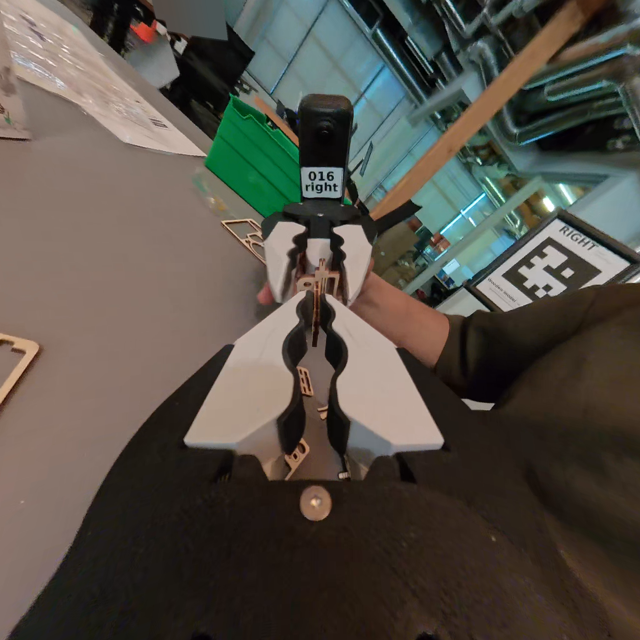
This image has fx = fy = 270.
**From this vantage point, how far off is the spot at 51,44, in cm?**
around 32.4 cm

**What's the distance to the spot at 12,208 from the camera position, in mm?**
around 155 mm

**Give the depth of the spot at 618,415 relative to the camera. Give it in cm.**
around 21.6 cm

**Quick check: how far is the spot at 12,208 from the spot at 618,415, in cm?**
around 44.6 cm

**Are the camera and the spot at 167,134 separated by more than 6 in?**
yes

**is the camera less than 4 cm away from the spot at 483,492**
no

